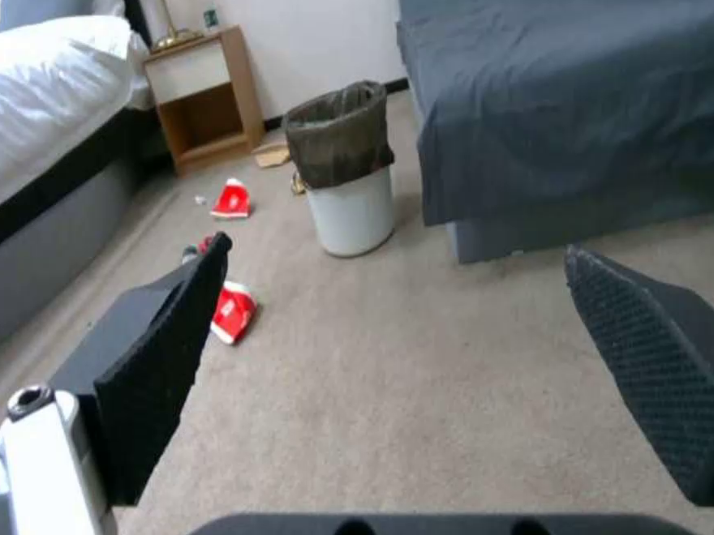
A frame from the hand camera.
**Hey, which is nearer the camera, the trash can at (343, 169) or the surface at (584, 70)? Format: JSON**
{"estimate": "surface at (584, 70)"}

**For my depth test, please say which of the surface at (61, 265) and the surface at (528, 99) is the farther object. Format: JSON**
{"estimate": "surface at (61, 265)"}

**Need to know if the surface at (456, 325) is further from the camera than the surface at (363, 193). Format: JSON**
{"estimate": false}

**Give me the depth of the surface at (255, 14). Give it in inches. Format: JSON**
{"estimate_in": 77.0}

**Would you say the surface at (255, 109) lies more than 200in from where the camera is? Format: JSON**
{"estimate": false}

